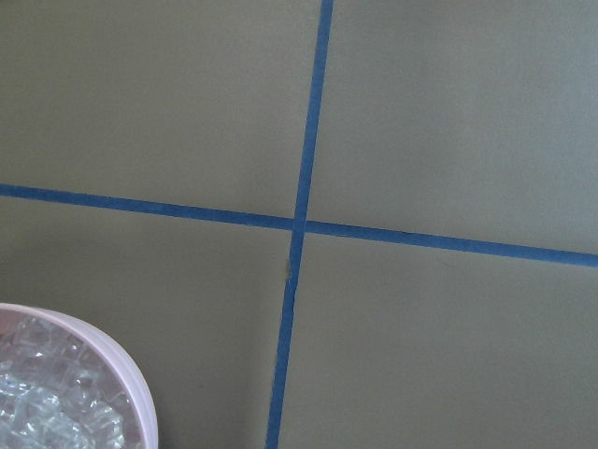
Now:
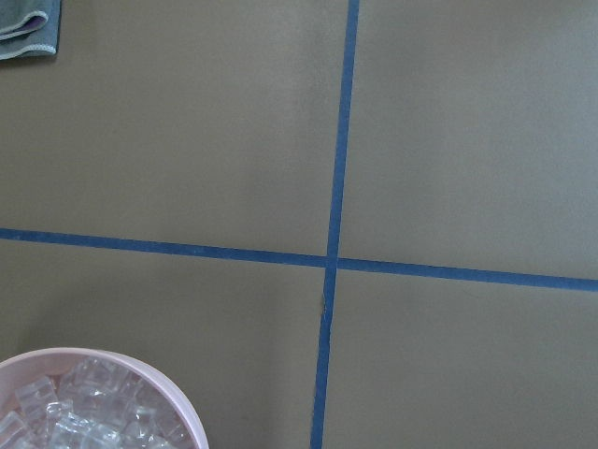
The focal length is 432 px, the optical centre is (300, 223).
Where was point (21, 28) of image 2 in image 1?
out of view
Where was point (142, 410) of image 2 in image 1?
[86, 373]
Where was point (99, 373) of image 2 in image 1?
[37, 334]
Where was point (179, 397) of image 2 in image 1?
[122, 360]
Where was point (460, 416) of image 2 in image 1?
[427, 390]
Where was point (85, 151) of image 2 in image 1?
[36, 96]
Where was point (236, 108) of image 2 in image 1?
[202, 54]
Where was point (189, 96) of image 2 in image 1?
[150, 40]
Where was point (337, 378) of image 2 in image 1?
[300, 347]
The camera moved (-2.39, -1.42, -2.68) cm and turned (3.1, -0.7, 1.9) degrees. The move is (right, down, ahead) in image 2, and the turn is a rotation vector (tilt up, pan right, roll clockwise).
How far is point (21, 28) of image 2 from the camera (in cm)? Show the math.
In image 1: out of view, so can't triangulate
Estimated depth ≈ 40.8 cm
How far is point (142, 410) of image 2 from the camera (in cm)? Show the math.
In image 1: (86, 373)
Lens distortion: small
With the camera's turn undone = (86, 373) rotated by (-3.1, 0.7, -1.9) degrees = (94, 406)
Shift in x = 94 - 142 = -48 px
Pixels from centre = 94 - 300 = -206 px
Depth = (focal length * move right - pixels from centre * move ahead) / shift = (432 * (-2.39) - (-206) * (-2.68)) / (-48) = (-1032.48 - 552.08) / (-48) = -1584.56 / (-48) = 33.0 cm
